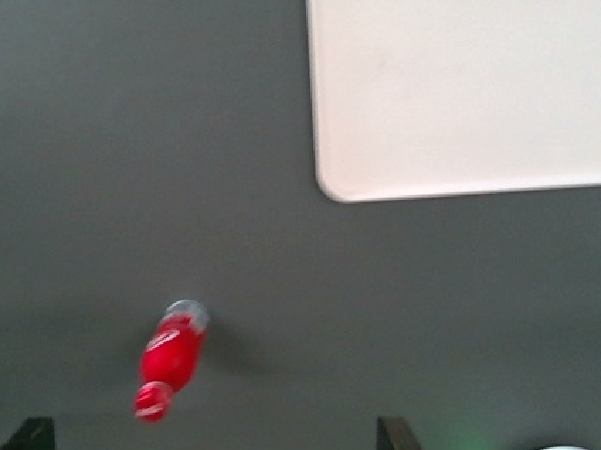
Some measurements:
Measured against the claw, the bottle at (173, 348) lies left.
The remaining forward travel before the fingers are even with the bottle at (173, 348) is 0.359 m.
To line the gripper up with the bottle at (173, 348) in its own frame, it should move 0.060 m left and 0.098 m down.
